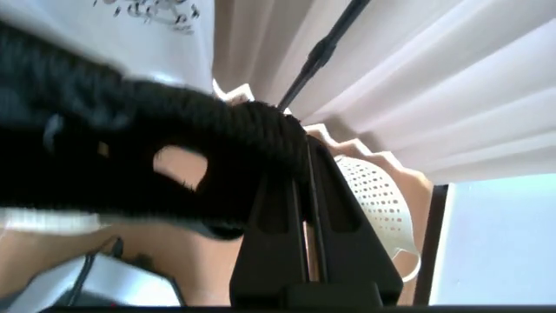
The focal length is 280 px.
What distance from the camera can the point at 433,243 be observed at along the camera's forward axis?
136.2 centimetres

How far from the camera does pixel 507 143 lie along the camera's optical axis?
0.938 metres

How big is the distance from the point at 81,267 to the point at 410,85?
106.7cm

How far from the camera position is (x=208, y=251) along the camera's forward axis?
3.690 ft

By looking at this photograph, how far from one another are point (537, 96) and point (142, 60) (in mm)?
1004

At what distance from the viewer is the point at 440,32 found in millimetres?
607

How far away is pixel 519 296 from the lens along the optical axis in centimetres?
95.7

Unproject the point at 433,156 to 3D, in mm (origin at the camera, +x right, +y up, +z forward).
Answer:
(680, -2, 1229)

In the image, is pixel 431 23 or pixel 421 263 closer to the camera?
pixel 431 23

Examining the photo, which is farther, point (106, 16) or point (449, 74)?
point (449, 74)

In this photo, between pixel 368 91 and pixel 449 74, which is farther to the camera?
pixel 368 91

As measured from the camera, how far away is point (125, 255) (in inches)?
41.02

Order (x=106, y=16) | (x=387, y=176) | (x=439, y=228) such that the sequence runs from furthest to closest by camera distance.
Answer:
(x=439, y=228) → (x=387, y=176) → (x=106, y=16)

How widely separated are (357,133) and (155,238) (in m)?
0.920

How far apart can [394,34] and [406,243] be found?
71.7 cm

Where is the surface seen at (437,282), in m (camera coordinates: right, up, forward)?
(0.724, -0.575, 1.273)

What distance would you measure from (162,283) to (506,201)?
4.244ft

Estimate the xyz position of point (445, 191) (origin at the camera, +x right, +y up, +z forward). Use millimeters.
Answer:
(844, -183, 1420)

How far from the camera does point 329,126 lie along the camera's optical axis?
1.305 m

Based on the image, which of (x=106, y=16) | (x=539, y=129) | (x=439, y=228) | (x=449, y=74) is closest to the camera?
(x=106, y=16)

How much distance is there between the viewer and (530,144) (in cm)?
90.2

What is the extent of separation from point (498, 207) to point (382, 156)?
0.516 meters

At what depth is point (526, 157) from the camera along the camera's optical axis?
38.59 inches
